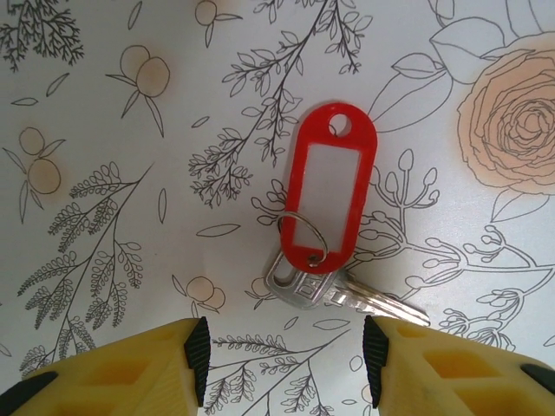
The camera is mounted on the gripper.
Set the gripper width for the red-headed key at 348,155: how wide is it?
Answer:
0.9 in, roughly.
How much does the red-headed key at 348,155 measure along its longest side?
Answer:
It measures roughly 1.9 in.
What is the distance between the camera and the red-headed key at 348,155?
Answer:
It's 3.7 in away.
